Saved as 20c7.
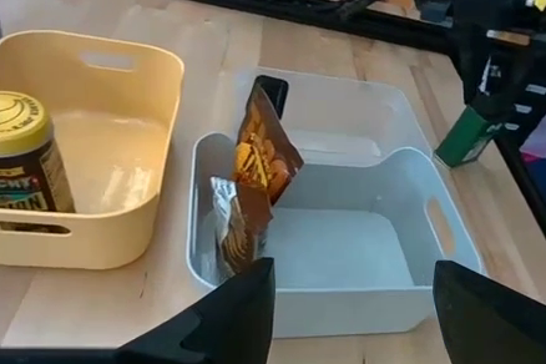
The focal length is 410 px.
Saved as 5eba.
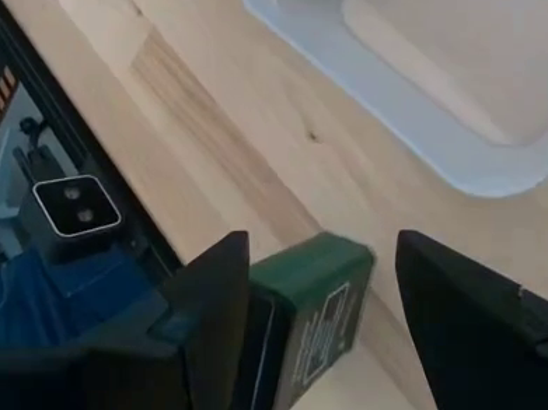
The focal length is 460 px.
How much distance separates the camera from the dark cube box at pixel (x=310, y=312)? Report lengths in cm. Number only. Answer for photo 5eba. 16.6
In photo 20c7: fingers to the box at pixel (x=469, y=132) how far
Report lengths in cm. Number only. 39.3
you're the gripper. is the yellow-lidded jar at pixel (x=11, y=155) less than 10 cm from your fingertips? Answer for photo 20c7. No
